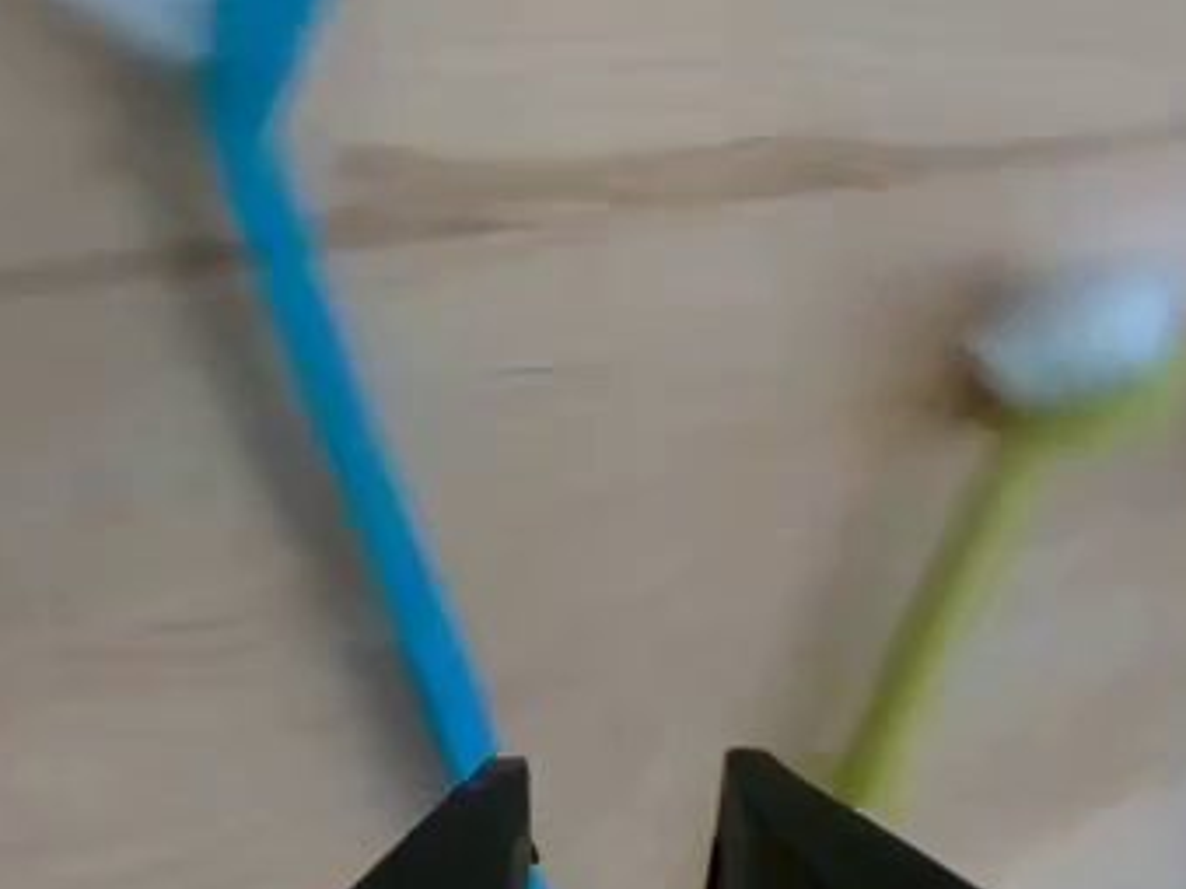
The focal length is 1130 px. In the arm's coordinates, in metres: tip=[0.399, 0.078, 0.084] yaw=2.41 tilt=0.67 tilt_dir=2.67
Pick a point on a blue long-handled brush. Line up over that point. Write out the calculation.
Blue long-handled brush: at (211, 19)
Going straight down, the gripper lands at: (227, 633)
Gap right in the image ~ 0.000 m
Gap up in the image ~ 0.089 m
Image right, in the arm's axes = (cos(yaw), sin(yaw)) = (cos(2.41), sin(2.41)) = (-0.744, 0.668)
Image up, in the arm's axes = (-sin(yaw), cos(yaw)) = (-0.668, -0.744)
Move = gap right * image right + gap up * image up = 0.000 * (-0.744, 0.668) + 0.089 * (-0.668, -0.744) = (-0.059, -0.066) m
Target = tip + move = (0.399, 0.078) + (-0.059, -0.066) = (0.340, 0.012) m
Length of the move = sqrt((-0.059)**2 + (-0.066)**2) = 0.089 m
Lined up to begin with (within 0.02 m)? 0.089 >= 0.02, so no
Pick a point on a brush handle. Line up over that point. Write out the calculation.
Brush handle: at (274, 229)
Going straight down, the gripper lands at: (227, 633)
Gap right in the image ~ 0.008 m
Gap up in the image ~ 0.061 m
Image right, in the arm's axes = (cos(yaw), sin(yaw)) = (cos(2.41), sin(2.41)) = (-0.744, 0.668)
Image up, in the arm's axes = (-sin(yaw), cos(yaw)) = (-0.668, -0.744)
Move = gap right * image right + gap up * image up = 0.008 * (-0.744, 0.668) + 0.061 * (-0.668, -0.744) = (-0.047, -0.040) m
Target = tip + move = (0.399, 0.078) + (-0.047, -0.040) = (0.352, 0.038) m
Length of the move = sqrt((-0.047)**2 + (-0.040)**2) = 0.062 m
Lined up to begin with (within 0.02 m)? 0.062 >= 0.02, so no
